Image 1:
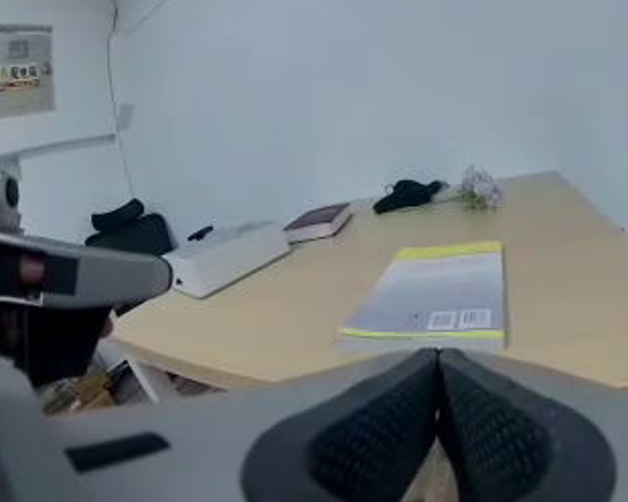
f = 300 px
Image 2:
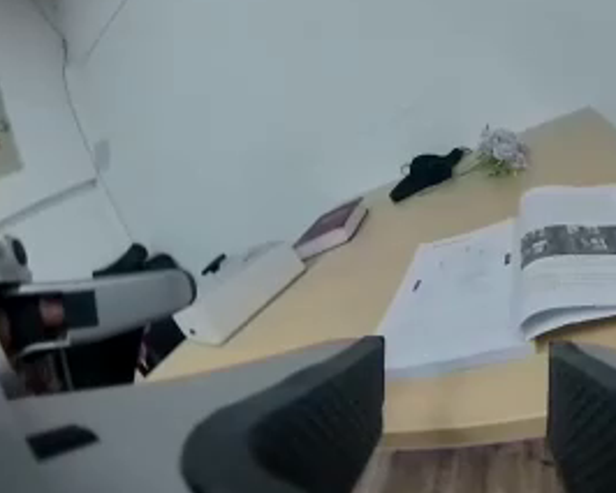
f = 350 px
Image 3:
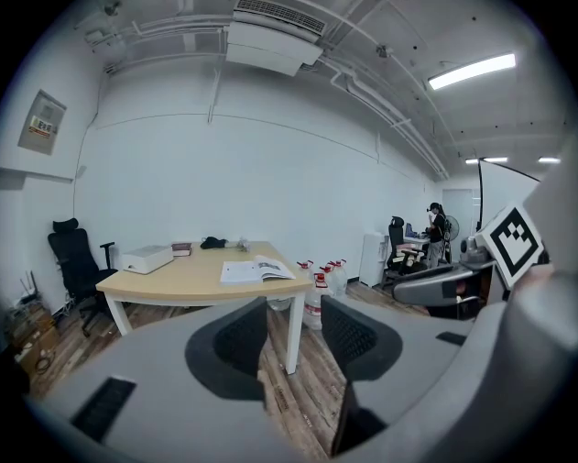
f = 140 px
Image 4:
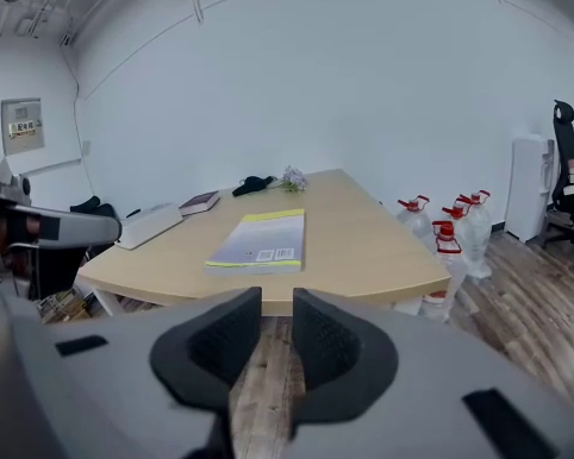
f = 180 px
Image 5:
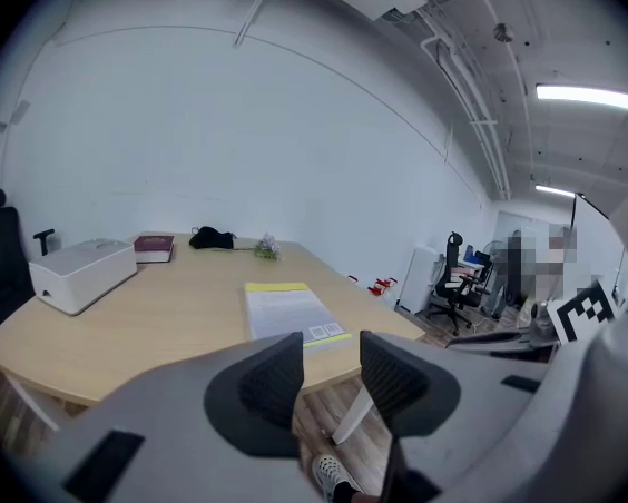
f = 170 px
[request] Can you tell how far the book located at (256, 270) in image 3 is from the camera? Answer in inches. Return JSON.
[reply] {"answer_in": 26.7}
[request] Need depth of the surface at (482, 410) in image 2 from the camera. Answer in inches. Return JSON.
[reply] {"answer_in": 9.6}
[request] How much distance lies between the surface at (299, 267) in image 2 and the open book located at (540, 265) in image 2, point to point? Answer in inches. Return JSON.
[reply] {"answer_in": 23.6}
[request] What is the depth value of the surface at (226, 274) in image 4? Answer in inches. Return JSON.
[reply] {"answer_in": 12.7}
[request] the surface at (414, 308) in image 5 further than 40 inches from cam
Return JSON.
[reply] {"answer": true}
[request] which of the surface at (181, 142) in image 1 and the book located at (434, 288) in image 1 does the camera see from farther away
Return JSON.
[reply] {"answer": "surface at (181, 142) in image 1"}
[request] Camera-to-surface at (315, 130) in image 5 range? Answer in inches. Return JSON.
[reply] {"answer_in": 40.0}
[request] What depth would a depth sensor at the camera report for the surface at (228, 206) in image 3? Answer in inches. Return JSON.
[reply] {"answer_in": 52.1}
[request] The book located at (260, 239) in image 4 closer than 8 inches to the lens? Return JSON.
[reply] {"answer": false}
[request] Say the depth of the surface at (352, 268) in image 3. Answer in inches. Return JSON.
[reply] {"answer_in": 81.1}
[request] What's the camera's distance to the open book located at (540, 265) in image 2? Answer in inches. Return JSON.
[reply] {"answer_in": 10.7}
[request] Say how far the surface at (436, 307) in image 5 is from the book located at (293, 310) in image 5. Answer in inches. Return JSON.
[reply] {"answer_in": 96.8}
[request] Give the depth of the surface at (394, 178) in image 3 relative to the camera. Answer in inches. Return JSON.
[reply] {"answer_in": 90.5}
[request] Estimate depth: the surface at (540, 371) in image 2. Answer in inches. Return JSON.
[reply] {"answer_in": 9.1}
